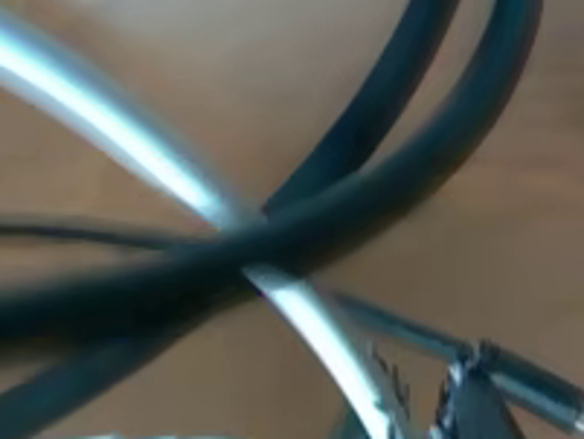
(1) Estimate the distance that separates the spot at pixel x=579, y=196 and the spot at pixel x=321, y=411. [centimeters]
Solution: Roughly 11.9 cm.
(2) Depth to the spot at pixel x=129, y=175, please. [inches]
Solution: The spot at pixel x=129, y=175 sits about 21.9 in away.
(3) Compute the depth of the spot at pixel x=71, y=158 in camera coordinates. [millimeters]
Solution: Approximately 640 mm.
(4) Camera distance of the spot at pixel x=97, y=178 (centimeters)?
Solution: Close to 59.3 cm.
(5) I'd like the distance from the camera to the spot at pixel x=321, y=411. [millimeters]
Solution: Close to 338 mm.
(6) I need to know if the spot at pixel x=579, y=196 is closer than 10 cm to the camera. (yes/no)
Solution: no
